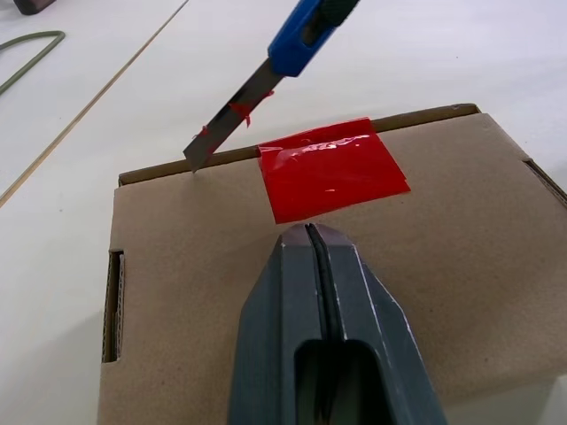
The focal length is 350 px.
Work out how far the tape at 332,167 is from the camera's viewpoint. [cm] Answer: about 12.4 cm
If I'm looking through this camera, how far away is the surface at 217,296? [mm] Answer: about 97 mm
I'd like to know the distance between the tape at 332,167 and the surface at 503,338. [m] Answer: about 0.071 m
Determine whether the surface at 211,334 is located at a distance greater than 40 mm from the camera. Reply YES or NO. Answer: YES
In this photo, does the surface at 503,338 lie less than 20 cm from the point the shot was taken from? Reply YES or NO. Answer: YES
